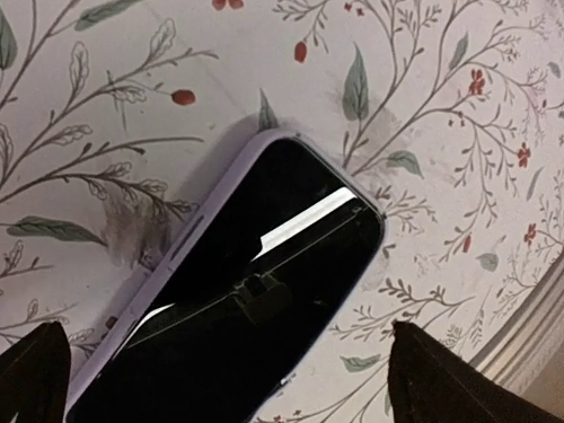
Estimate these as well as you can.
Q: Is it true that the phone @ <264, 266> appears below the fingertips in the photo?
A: nope
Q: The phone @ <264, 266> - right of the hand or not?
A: yep
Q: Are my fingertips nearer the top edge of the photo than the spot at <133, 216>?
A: nope
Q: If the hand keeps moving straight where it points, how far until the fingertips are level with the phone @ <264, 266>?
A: 42 millimeters
